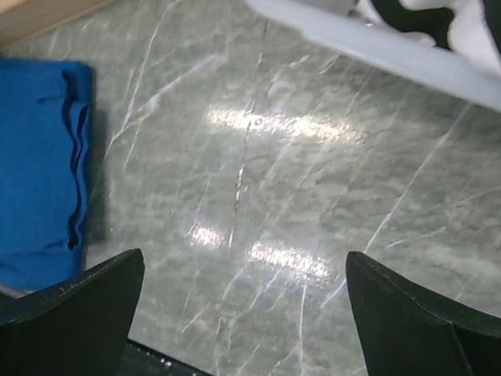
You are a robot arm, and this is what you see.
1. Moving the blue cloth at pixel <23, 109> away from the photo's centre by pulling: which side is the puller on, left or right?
Left
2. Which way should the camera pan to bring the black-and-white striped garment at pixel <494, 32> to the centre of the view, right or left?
Right
